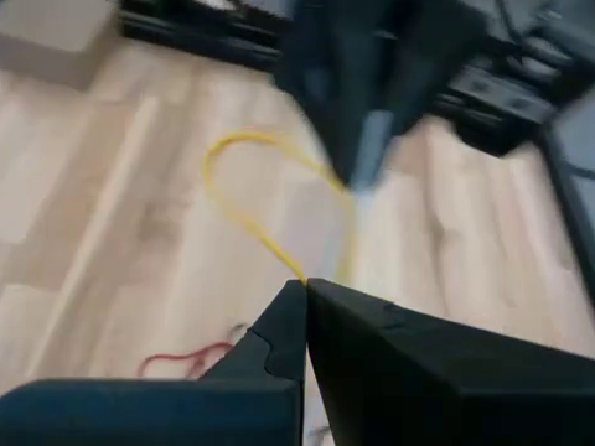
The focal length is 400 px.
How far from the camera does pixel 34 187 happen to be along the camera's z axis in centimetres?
35.7

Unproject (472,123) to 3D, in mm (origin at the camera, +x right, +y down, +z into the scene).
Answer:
(85, -49, 203)

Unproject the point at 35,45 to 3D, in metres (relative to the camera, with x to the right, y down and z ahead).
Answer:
(-0.269, -0.183, 0.389)

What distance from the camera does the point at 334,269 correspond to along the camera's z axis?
401mm

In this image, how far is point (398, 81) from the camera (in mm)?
138

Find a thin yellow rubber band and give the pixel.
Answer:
(262, 205)

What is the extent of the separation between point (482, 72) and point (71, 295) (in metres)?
0.327

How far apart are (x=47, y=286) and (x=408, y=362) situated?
345mm

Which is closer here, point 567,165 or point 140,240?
point 140,240

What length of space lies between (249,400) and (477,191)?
53.7cm

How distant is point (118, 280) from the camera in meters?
0.336

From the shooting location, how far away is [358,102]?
5.17 inches

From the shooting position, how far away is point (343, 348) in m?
0.068

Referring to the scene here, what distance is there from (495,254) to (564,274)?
0.289ft

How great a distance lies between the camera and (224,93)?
490 mm

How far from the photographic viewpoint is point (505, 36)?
0.175m

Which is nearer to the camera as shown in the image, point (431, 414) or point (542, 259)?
point (431, 414)

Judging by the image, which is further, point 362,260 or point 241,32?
point 241,32
